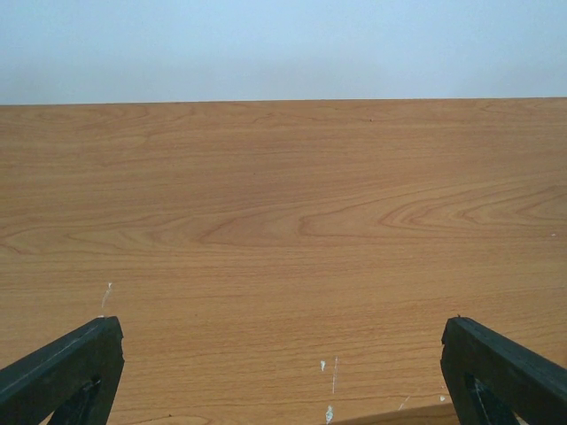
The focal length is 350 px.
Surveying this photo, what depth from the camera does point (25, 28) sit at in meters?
0.384

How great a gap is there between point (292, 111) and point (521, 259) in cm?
32.4

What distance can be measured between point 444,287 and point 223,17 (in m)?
0.378

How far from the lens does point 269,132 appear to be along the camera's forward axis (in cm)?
44.7

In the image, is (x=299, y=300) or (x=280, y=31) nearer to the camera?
(x=299, y=300)

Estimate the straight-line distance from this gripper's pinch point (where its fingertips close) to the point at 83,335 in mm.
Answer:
49

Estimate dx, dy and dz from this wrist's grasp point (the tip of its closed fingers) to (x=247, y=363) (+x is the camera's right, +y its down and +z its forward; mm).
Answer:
(-29, 97, 208)

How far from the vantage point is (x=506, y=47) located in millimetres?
444

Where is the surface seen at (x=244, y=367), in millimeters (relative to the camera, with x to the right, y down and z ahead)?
(-31, 133, 302)

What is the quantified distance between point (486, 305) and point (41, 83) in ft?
1.917

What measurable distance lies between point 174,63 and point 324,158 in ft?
0.733

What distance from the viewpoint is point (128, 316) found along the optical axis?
1.044 ft

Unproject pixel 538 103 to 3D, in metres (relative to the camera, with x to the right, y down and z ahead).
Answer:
(0.383, -0.165, 0.508)

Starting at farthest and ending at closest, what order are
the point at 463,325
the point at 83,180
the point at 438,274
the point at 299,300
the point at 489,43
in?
the point at 489,43, the point at 83,180, the point at 438,274, the point at 299,300, the point at 463,325

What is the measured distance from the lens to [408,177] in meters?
0.421

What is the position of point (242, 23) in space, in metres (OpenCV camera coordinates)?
(-0.043, -0.220, 0.395)

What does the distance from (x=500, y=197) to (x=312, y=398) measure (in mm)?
322

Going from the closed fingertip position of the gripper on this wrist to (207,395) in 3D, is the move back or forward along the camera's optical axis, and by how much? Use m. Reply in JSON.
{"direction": "forward", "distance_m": 0.193}

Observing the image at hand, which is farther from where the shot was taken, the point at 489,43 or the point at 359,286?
the point at 489,43

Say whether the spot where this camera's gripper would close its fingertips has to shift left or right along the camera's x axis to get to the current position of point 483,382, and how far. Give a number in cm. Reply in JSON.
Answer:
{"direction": "right", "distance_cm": 4.5}

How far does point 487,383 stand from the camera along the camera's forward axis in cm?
7.5

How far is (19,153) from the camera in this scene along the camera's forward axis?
0.407 m

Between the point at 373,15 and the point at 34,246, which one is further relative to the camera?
the point at 373,15

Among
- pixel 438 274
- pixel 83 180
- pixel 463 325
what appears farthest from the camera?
pixel 83 180

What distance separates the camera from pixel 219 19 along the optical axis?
38.9 cm

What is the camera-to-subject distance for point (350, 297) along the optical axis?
340 mm
